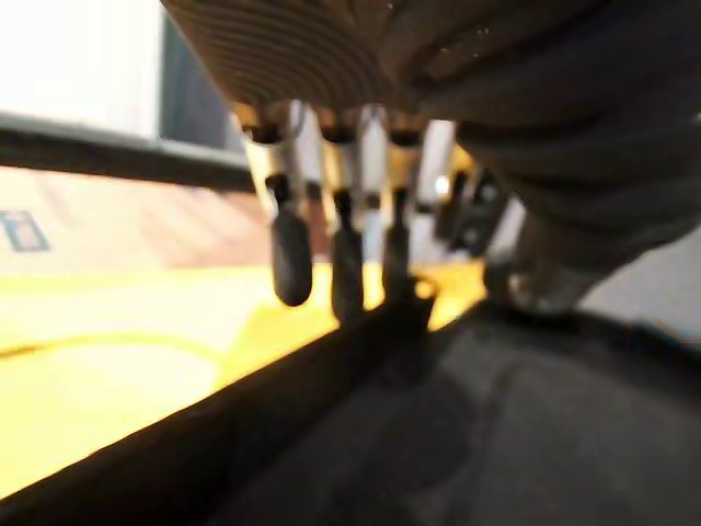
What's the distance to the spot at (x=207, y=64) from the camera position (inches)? 3.0
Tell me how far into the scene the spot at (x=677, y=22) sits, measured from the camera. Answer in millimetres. 50
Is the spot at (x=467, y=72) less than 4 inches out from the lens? yep
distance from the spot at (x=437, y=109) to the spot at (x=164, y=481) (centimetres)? 9.9
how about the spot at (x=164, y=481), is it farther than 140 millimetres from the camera nope
